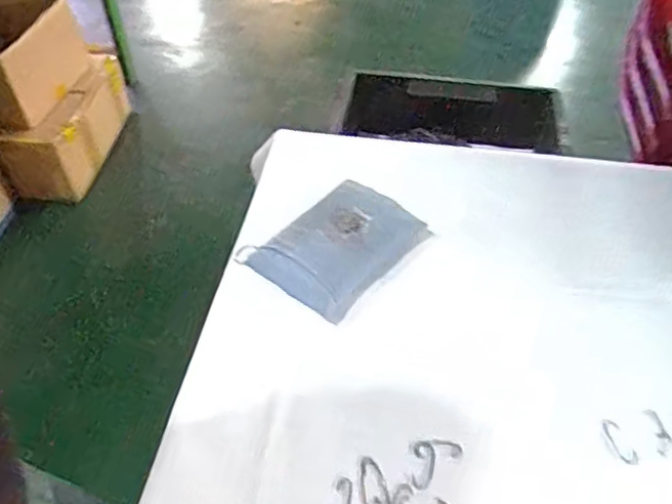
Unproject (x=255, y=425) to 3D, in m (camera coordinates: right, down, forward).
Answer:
(-0.070, 0.151, 0.540)

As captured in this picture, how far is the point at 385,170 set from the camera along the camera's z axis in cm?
87.5

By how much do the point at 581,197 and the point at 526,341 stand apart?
0.672ft

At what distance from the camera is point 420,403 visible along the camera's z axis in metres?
0.553

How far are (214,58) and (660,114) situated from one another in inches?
73.71

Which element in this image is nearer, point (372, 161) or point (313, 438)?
point (313, 438)

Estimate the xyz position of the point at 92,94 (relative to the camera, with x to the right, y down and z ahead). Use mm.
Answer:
(-604, -390, 1544)

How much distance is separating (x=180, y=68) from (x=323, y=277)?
81.23 inches

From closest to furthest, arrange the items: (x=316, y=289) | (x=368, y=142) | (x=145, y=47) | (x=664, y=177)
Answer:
(x=316, y=289), (x=664, y=177), (x=368, y=142), (x=145, y=47)

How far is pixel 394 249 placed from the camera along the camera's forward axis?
653mm

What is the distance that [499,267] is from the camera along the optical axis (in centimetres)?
68.7

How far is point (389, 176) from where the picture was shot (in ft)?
2.848

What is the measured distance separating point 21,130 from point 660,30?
1334 mm

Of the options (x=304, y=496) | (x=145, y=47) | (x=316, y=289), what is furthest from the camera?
(x=145, y=47)

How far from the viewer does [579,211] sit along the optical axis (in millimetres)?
715

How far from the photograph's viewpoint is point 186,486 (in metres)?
0.501

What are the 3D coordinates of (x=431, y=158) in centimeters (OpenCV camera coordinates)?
(12.2, -12.0, 79.3)

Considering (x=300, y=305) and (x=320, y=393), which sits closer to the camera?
(x=320, y=393)

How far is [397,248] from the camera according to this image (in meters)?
0.654

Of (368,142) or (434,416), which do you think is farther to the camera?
(368,142)

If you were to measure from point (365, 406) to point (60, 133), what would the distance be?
3.863 feet

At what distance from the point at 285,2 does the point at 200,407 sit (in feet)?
5.579

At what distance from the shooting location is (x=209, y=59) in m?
2.441
